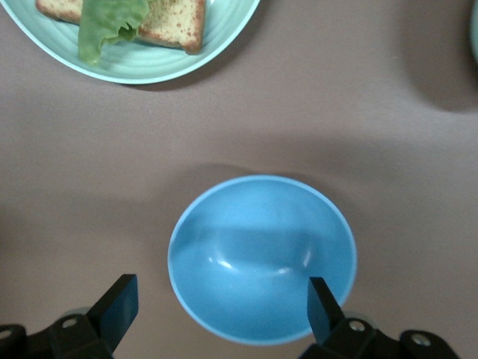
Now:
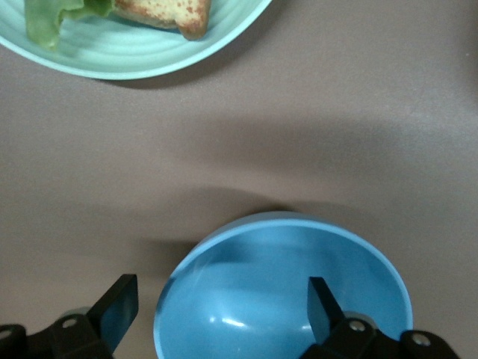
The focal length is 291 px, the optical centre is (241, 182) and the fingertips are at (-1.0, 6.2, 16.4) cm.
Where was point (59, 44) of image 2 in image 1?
[99, 61]
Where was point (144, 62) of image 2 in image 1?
[157, 71]
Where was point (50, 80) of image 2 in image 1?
[90, 87]
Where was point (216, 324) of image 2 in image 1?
[213, 265]
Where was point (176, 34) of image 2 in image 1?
[180, 51]
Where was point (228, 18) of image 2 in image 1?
[216, 37]
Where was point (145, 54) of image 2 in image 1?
[158, 66]
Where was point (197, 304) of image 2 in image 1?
[198, 252]
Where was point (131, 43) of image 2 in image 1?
[148, 58]
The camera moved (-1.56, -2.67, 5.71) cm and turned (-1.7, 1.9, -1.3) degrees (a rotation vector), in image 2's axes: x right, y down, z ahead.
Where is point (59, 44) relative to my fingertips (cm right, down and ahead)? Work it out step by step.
Same point in image 1: (99, 61)
Lens distortion: small
With the camera's turn undone = (99, 61) rotated by (1.7, -1.9, 1.3) degrees = (88, 45)
Parallax in x = 88 - 59 = 29 px
Pixels from centre = 88 - 241 = -153 px
Depth = (focal length * move right - pixels from centre * move ahead) / parallax = (291 * (-1.56) - (-153) * 5.71) / 29 = (-453.96 - (-873.63)) / 29 = 419.67 / 29 = 14.5 cm
Right of the camera ~ -9.2 cm
Down from the camera ~ -7.0 cm
From the fingertips = (right, down, depth) - fingertips = (-9.2, -7.0, 14.5) - (-1.0, 6.2, 16.4) = (-8.2, -13.2, -1.9) cm
Between the fingers? no
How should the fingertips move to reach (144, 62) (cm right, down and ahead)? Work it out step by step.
Same point in image 1: (157, 71)
Lens distortion: small
With the camera's turn undone = (157, 71) rotated by (1.7, -1.9, 1.3) degrees = (148, 58)
Parallax in x = 148 - 144 = 4 px, too small to triangulate
Estimated depth ~ 15.3 cm
Right of the camera = (x - centre x) * depth / focal length = (144 - 241) * 15.3 / 291 = -5.1 cm
Down from the camera = (y - centre y) * depth / focal length = (62 - 182) * 15.3 / 291 = -6.3 cm
From the fingertips = (right, down, depth) - fingertips = (-5.1, -6.3, 15.3) - (-1.0, 6.2, 16.4) = (-4.1, -12.5, -1.1) cm
Between the fingers? no
